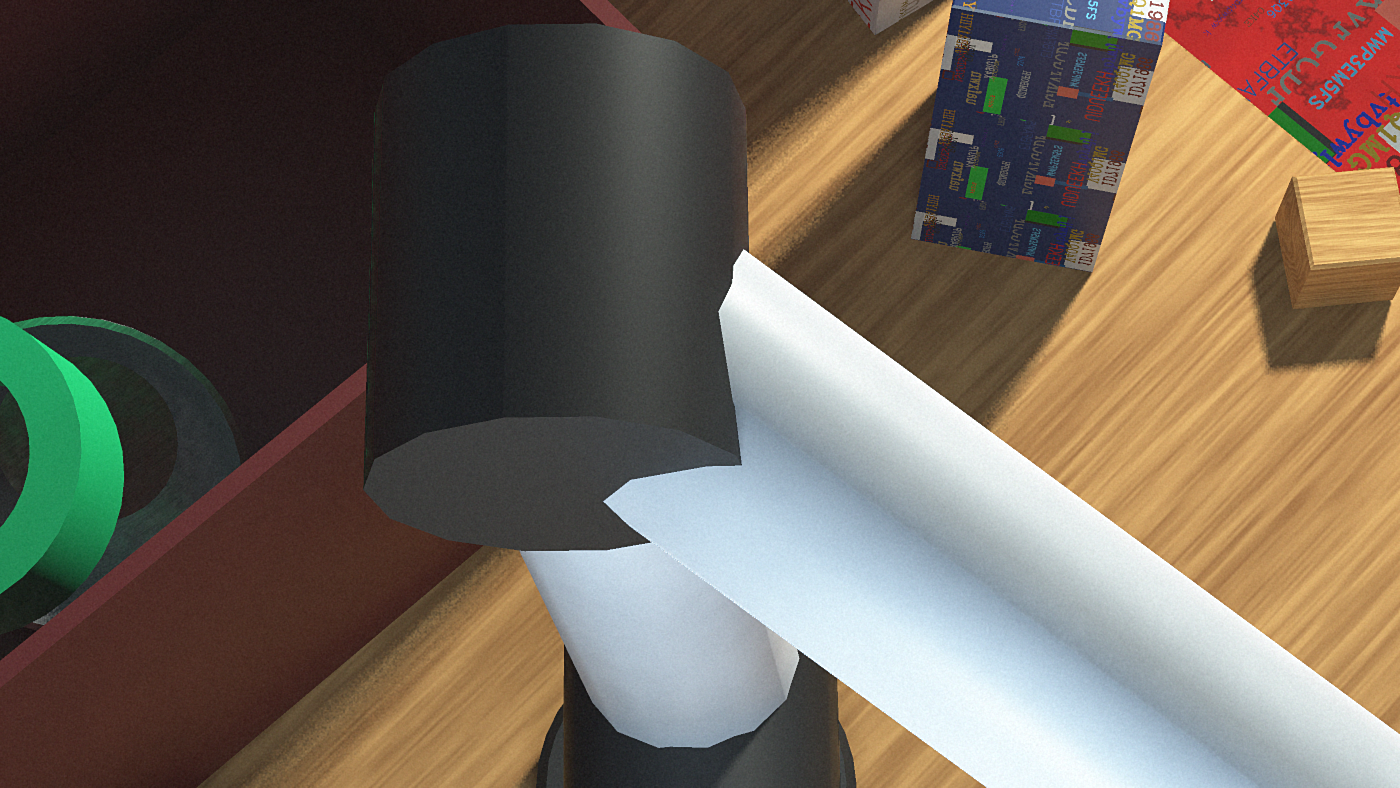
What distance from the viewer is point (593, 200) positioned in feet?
2.343

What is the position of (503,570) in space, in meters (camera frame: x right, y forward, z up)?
(-0.077, 1.235, -0.069)

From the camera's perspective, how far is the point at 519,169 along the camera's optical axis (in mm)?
717

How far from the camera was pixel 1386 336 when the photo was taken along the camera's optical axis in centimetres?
127.7

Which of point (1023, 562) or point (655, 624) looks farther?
point (655, 624)

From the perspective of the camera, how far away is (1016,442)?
49.51 inches

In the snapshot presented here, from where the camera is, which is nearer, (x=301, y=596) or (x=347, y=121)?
(x=301, y=596)

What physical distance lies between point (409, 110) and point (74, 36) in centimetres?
54.9

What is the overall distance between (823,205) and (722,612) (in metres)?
0.427

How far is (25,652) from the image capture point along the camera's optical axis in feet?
3.249

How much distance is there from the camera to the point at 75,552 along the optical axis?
1114 mm

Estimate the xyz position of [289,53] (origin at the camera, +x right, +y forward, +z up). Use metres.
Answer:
(-0.171, 1.316, 0.142)

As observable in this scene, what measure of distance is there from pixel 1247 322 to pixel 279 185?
0.398 metres

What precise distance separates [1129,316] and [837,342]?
0.559 meters

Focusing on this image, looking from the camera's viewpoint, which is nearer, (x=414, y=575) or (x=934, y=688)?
(x=934, y=688)

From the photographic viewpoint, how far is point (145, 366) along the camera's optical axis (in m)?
1.204

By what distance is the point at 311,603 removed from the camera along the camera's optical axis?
1141mm
